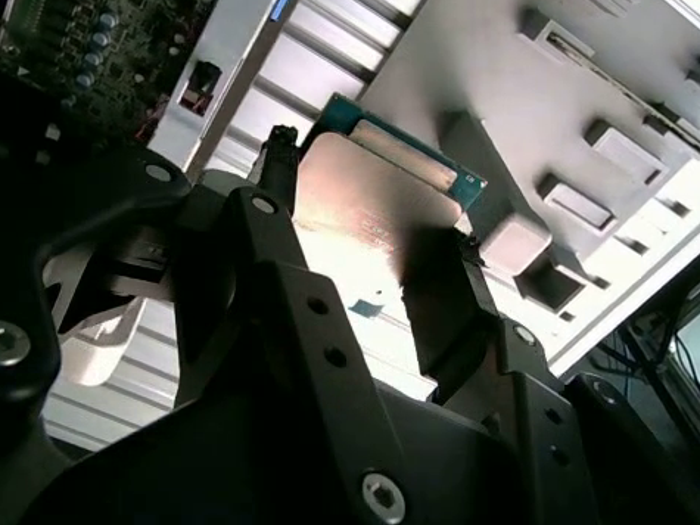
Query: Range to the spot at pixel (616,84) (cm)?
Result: approx. 37.8cm
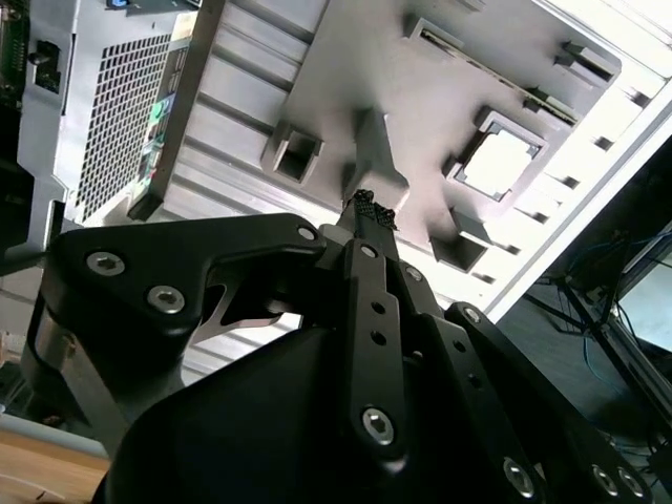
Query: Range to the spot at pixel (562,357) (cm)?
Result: approx. 159.7cm
